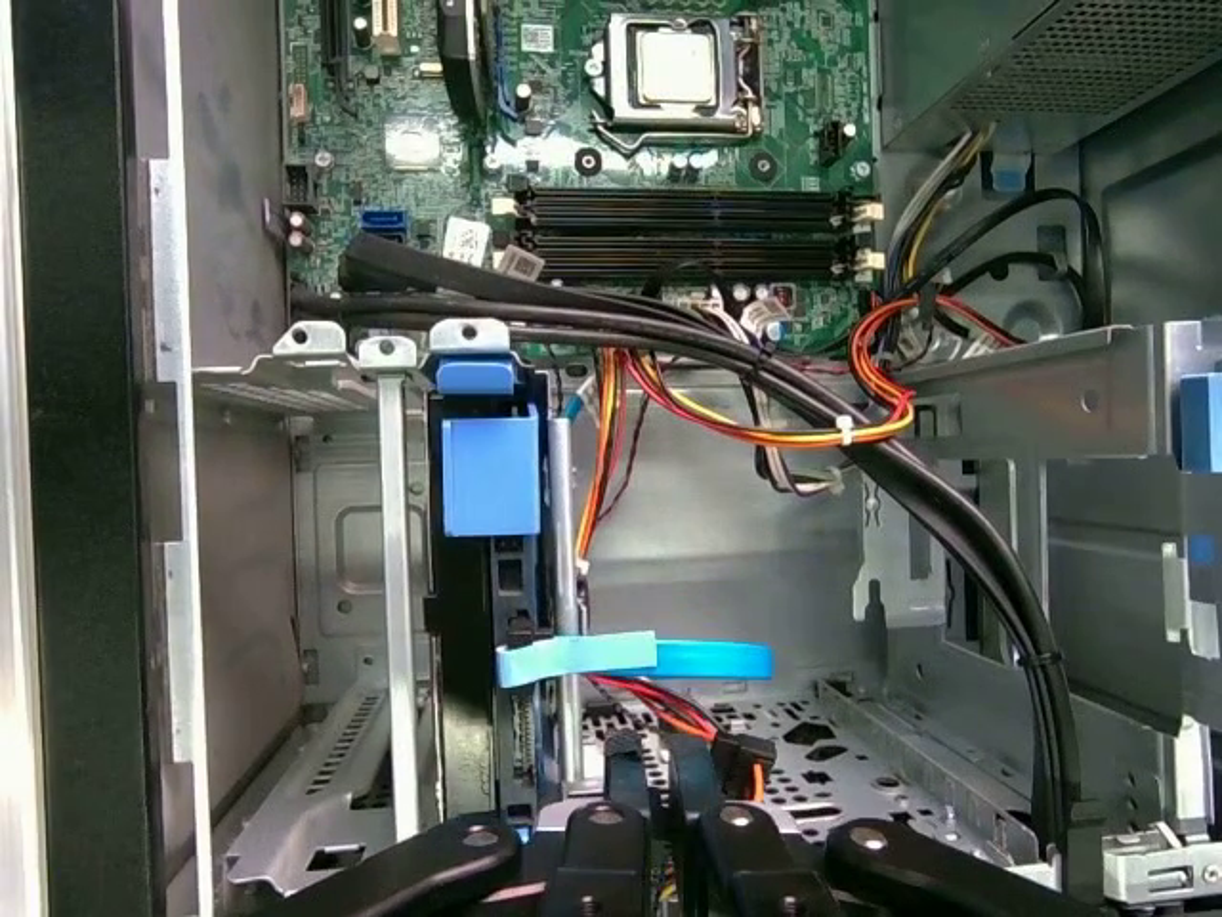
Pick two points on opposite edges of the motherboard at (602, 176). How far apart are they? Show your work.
Physical size: about 24.4 cm
Endpoints: (287, 176), (873, 176)
Size in the image = 873 - 287 = 586 px
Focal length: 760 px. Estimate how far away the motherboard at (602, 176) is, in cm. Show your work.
Distance = focal length * physical size / size in the image = 760 * 24.4 / 586 = 31.6 cm
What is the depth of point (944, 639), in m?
0.293
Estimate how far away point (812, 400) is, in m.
0.254
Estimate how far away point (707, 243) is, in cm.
31.4
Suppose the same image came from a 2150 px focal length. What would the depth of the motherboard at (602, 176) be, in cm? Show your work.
Distance = focal length * physical size / size in the image = 2150 * 24.4 / 586 = 89.5 cm
